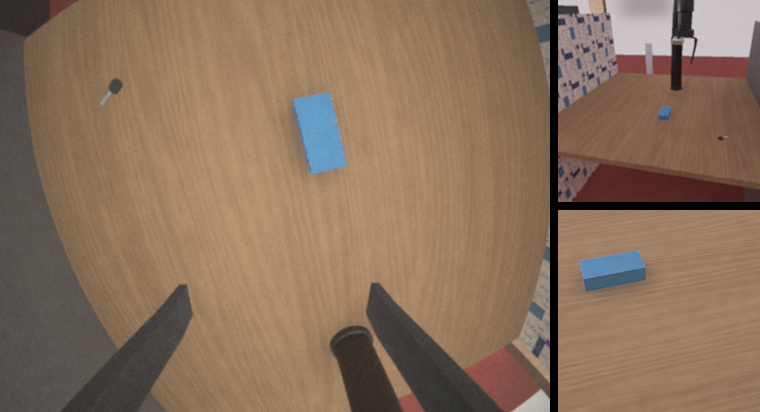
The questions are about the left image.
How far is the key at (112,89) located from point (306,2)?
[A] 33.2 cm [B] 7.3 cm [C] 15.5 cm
[A] 33.2 cm

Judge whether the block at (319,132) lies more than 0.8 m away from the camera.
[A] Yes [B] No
[B] No

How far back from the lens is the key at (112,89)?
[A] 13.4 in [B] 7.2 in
[A] 13.4 in

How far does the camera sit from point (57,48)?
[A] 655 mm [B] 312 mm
[B] 312 mm

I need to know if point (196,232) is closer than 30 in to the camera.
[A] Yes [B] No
[A] Yes

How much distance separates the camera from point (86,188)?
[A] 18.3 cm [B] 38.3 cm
[B] 38.3 cm

